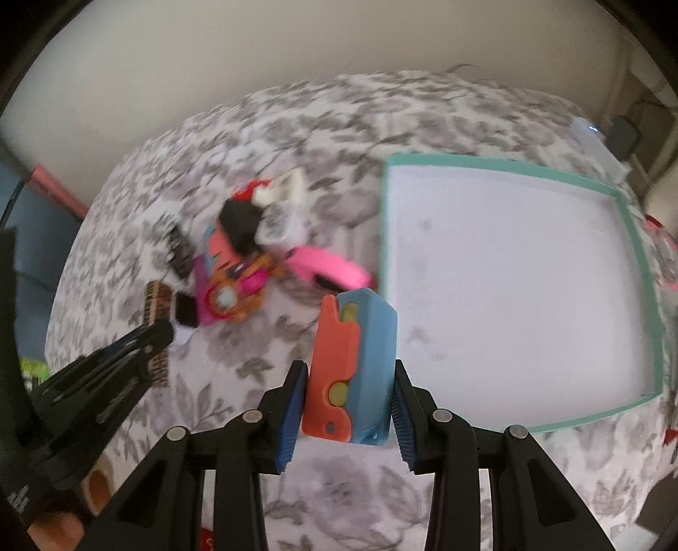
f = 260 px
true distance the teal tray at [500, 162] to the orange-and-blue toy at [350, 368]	23.6 cm
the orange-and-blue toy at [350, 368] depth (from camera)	9.9 cm
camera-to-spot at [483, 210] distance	20.9 cm
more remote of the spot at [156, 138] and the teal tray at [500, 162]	the spot at [156, 138]
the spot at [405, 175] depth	23.1 cm
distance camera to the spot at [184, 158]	36.8 cm
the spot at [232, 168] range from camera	30.5 cm
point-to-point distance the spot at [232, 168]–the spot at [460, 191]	29.2 cm
